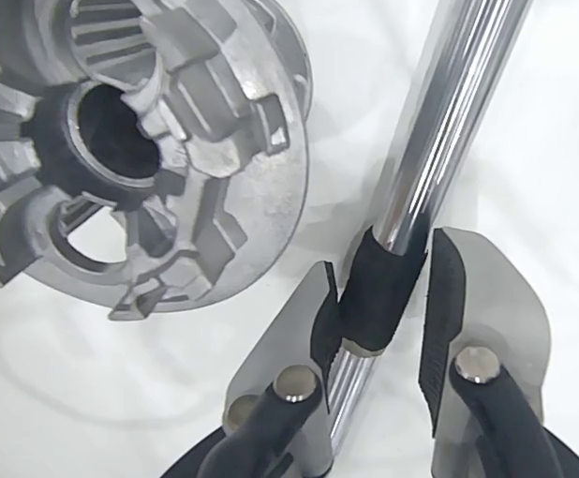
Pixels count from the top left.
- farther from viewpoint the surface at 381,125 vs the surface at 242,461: the surface at 381,125
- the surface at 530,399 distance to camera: 7.1 centimeters
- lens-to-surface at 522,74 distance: 9.9 centimeters
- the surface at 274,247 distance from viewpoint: 7.4 centimeters
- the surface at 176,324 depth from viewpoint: 16.0 centimeters
